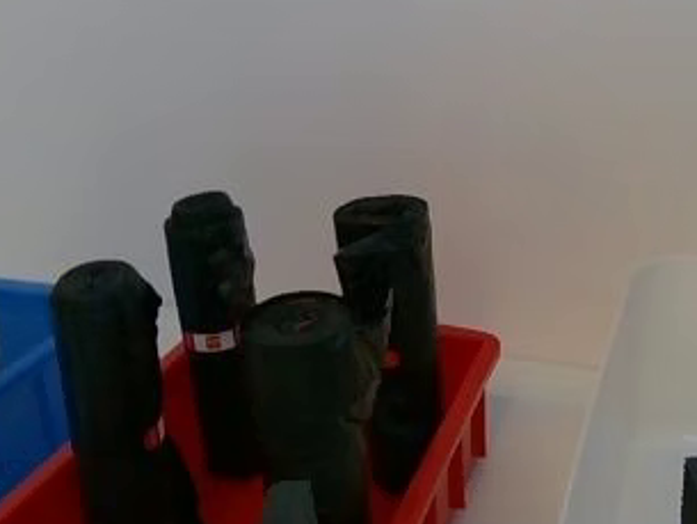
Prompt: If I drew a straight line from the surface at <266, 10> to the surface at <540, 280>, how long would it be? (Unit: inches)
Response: 10

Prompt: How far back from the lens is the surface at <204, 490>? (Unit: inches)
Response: 21

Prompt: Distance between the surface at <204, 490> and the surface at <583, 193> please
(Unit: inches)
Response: 11

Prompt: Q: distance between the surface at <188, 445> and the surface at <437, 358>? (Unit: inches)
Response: 6

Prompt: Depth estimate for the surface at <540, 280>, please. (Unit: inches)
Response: 24

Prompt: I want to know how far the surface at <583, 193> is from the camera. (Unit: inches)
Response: 22

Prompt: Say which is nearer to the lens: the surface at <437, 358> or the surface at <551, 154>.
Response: surface at <437, 358>

